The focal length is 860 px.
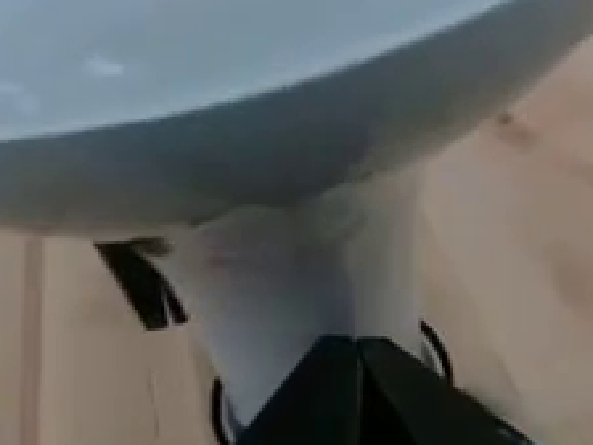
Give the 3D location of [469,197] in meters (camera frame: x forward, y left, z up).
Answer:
(0.282, -0.056, 0.008)

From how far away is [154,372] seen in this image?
0.829ft

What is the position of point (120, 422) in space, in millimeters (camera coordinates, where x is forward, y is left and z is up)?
(242, 50, -57)

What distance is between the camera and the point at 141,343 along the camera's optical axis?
0.263 m

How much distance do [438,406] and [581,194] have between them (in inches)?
8.06

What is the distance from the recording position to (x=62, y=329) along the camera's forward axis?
0.897ft

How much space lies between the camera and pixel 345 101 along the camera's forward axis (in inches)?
3.05

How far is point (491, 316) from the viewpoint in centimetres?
24.4

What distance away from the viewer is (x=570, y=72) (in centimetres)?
31.8

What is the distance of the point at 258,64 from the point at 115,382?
0.195 m

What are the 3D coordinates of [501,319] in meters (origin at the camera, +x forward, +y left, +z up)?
(0.243, -0.057, -0.027)

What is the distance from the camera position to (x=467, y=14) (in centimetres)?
7.5

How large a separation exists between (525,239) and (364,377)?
181 millimetres

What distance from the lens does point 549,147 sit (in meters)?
0.291

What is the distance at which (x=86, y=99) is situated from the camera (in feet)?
0.248
